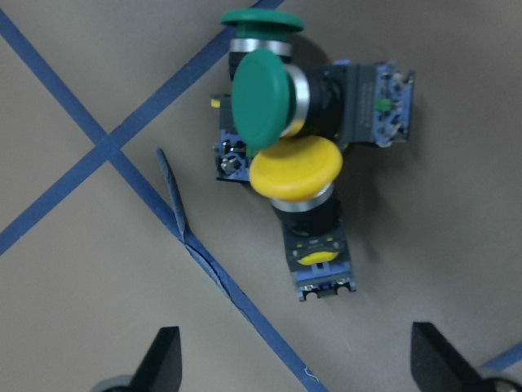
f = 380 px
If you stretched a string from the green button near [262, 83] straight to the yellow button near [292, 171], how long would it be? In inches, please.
about 1.4 in

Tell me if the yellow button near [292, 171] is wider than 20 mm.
yes

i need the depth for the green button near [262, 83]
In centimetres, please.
about 14.0 cm

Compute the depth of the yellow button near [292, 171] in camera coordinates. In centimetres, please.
about 14.8 cm

